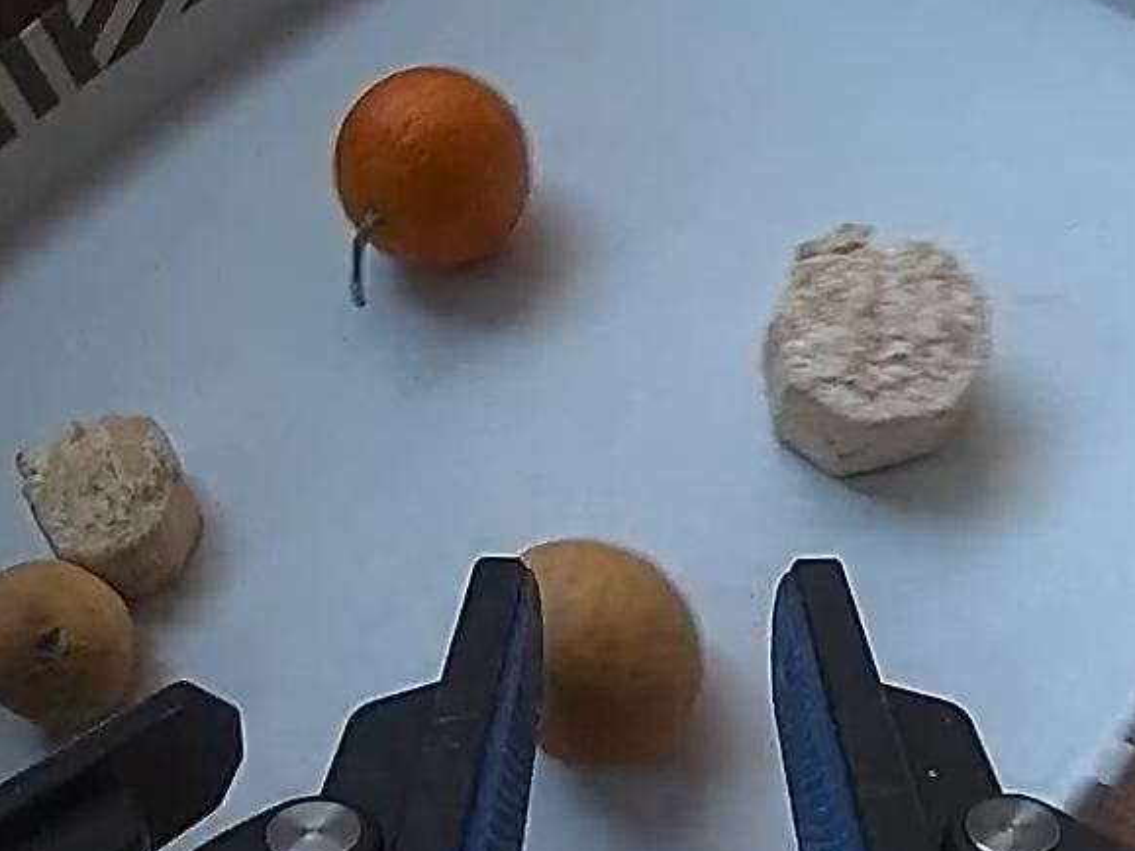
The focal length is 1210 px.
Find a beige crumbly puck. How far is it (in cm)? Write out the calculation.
Pixel: (881, 340)
Endpoints: (827, 471), (915, 242)
Size in pixels = sqrt((915 - 827)**2 + (471 - 242)**2) = 245 px
True size ~ 3.3 cm
Depth = focal length * true size / size in pixels = 1210 * 3.3 / 245 = 16.3 cm
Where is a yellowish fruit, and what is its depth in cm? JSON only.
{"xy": [620, 640], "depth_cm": 13.0}
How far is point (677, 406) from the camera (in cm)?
17.8
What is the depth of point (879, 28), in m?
0.223
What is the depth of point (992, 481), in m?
0.161
